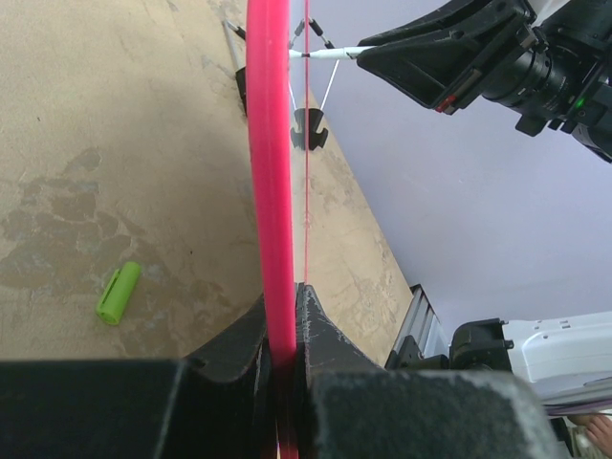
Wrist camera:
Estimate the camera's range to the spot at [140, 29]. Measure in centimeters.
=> 36.3 cm.
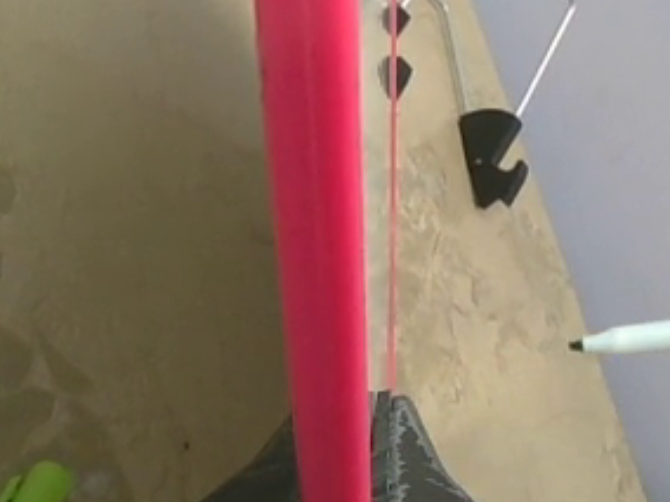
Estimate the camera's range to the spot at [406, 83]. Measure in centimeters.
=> 57.9 cm.
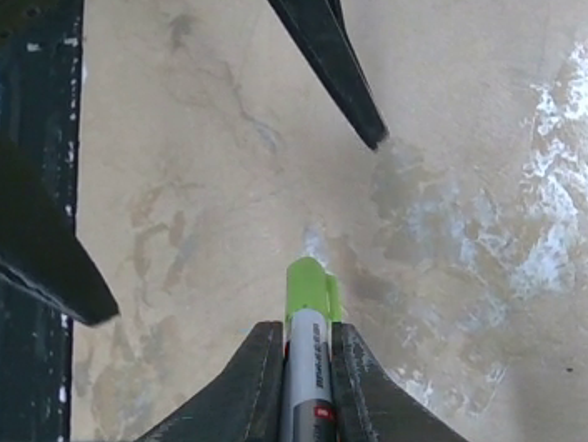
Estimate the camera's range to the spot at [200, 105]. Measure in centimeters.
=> 35.6 cm.
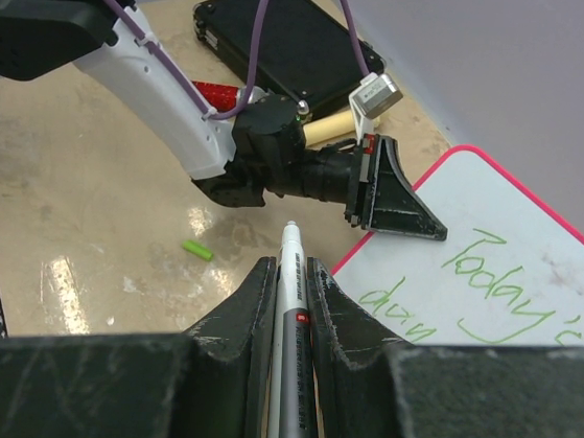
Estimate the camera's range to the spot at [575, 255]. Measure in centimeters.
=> 38.1 cm.
